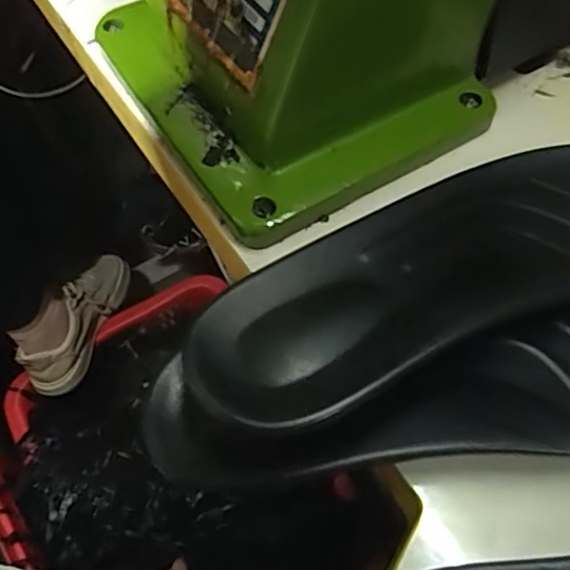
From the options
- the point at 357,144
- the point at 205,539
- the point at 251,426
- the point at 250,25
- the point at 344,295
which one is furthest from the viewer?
the point at 205,539

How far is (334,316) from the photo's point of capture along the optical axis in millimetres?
260

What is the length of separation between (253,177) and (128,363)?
2.200 ft

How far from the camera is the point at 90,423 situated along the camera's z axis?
0.867 metres

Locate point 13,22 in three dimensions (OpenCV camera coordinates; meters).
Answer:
(-0.332, -0.322, 0.771)

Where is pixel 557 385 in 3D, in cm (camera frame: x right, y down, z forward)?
(12.4, 4.6, 26.0)

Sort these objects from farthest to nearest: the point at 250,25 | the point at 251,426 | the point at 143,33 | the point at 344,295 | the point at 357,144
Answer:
1. the point at 143,33
2. the point at 357,144
3. the point at 250,25
4. the point at 344,295
5. the point at 251,426

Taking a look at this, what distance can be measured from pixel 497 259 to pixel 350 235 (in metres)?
0.074

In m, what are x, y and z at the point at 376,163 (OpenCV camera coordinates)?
(0.051, -0.068, 0.329)

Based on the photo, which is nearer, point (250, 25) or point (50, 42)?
point (250, 25)

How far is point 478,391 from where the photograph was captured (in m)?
0.257

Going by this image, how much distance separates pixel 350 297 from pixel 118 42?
0.240 metres

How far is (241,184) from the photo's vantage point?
322 millimetres

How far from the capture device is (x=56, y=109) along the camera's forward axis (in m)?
0.713

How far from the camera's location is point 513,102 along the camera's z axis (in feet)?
1.237

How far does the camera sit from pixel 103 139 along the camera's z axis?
73.9 cm

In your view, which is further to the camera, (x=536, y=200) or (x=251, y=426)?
(x=536, y=200)

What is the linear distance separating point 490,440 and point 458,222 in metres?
0.115

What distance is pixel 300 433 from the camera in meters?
0.226

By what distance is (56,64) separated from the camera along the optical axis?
2.538 ft

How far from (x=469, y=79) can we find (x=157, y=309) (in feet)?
2.217

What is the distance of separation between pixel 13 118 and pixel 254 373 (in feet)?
1.882
